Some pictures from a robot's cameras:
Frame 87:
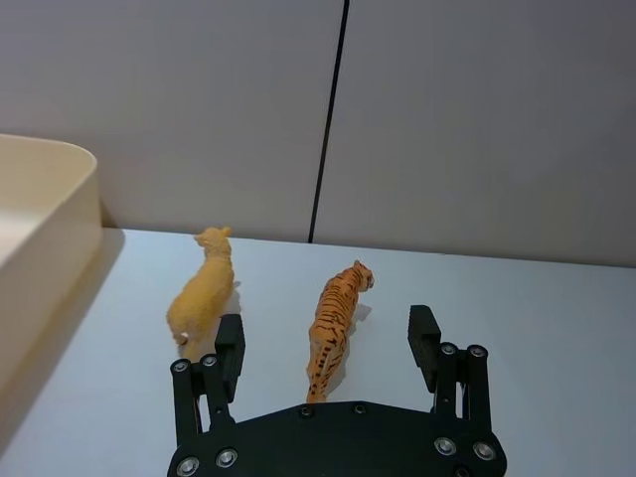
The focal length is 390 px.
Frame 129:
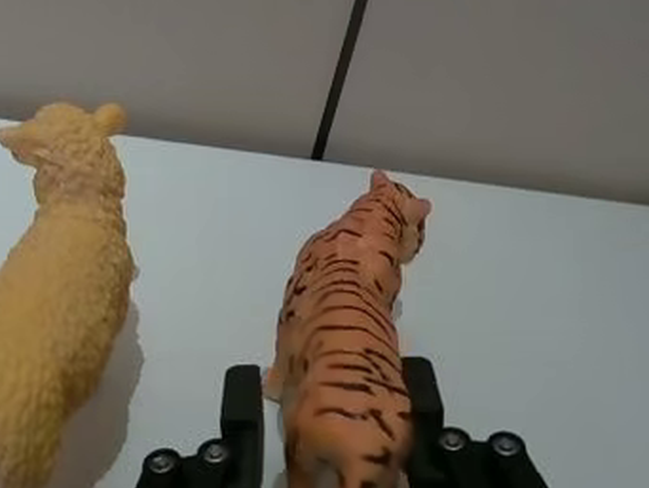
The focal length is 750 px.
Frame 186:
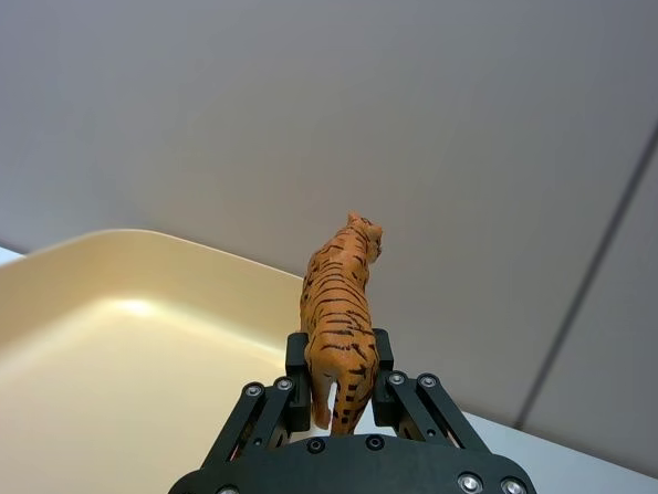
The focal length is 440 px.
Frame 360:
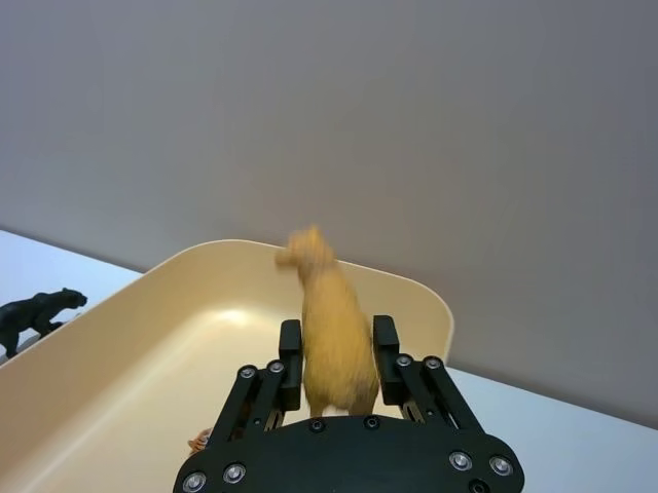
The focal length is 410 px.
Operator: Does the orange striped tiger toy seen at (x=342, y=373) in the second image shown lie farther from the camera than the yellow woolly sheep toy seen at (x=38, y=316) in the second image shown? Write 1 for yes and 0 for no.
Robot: 1
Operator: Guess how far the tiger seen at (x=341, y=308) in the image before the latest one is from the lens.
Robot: about 16.2 cm
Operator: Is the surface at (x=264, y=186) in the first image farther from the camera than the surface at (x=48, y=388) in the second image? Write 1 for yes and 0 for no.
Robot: 1
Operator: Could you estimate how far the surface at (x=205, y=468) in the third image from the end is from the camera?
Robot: about 14.5 cm
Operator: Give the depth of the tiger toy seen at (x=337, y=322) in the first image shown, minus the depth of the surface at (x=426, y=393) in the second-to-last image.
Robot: 9.2 cm
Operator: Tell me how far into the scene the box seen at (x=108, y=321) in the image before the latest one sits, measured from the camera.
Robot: about 41.1 cm
